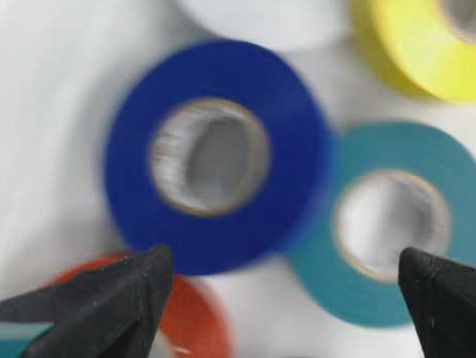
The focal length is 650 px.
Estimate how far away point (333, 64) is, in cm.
22.7
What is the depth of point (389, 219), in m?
0.232
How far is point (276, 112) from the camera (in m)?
0.194
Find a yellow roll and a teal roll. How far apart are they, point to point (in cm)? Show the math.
Yellow roll: at (433, 47), depth: about 19.9 cm
Teal roll: at (424, 162), depth: about 21.2 cm
Difference across the image: about 3.4 cm
Depth difference = 21.2 - 19.9 = 1.3 cm
Straight-line distance = sqrt(difference across the image^2 + depth difference^2) = sqrt(3.4^2 + 1.3^2) = 3.6 cm
